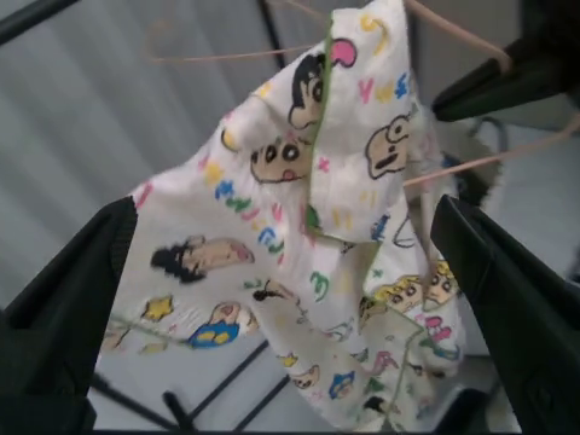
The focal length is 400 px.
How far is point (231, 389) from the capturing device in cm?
123.5

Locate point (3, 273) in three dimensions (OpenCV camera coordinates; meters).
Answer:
(-0.893, 0.176, 1.136)

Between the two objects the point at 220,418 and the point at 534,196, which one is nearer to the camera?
the point at 220,418

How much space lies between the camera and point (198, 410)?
121.0cm

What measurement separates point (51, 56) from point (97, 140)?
0.876 feet

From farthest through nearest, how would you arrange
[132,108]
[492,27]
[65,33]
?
[492,27] > [132,108] > [65,33]

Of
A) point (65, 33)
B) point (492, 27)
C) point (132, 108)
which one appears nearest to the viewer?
point (65, 33)

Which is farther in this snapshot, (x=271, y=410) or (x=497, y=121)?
(x=497, y=121)

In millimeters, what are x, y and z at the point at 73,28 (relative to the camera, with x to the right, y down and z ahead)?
(-591, -517, 1015)

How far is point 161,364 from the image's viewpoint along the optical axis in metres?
1.363

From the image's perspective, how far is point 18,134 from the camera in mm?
1024

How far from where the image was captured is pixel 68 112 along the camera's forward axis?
108.9 centimetres

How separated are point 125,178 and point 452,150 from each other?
1.032m

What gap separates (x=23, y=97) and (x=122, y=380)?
997mm

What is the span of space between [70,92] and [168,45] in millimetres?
334

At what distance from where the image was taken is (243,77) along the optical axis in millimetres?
1424

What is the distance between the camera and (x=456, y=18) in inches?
60.19

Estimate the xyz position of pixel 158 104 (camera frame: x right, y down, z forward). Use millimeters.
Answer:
(-433, -372, 1261)

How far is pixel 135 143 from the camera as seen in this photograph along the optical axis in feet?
4.140

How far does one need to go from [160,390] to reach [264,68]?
122.1 cm

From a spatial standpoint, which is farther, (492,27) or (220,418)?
(492,27)

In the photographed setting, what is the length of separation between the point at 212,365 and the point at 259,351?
17.6 centimetres

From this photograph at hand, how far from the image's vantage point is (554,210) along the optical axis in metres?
1.359
